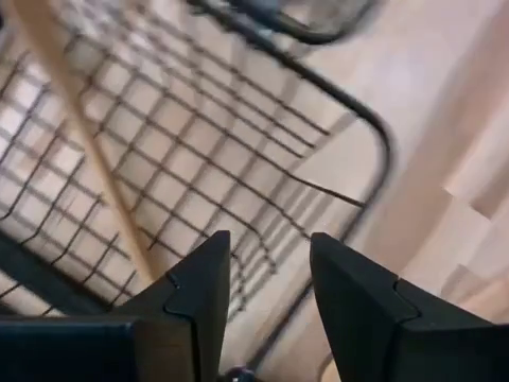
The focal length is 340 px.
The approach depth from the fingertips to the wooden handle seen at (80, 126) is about 171 millimeters.
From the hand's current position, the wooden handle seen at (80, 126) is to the left.
